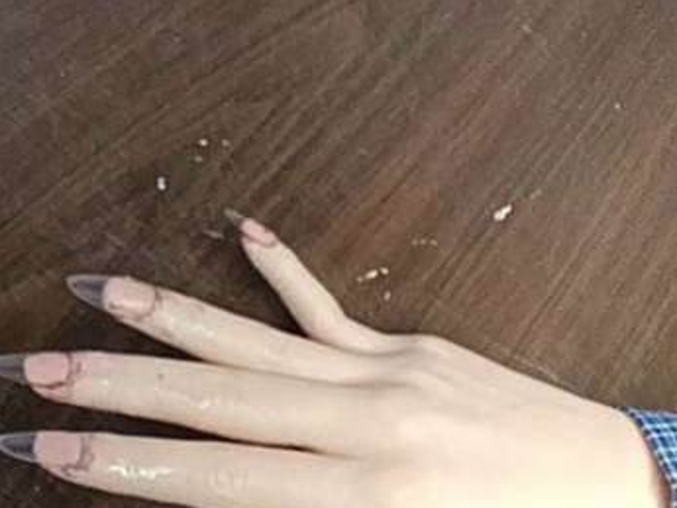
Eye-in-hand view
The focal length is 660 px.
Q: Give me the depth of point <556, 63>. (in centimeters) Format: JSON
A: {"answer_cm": 29.1}
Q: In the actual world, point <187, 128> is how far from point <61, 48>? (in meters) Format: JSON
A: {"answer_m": 0.059}
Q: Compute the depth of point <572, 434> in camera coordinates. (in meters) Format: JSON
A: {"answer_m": 0.179}
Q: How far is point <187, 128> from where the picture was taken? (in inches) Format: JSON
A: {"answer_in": 8.8}
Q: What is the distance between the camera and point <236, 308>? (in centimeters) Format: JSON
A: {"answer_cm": 20.2}
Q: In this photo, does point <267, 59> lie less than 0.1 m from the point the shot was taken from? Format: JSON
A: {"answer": false}
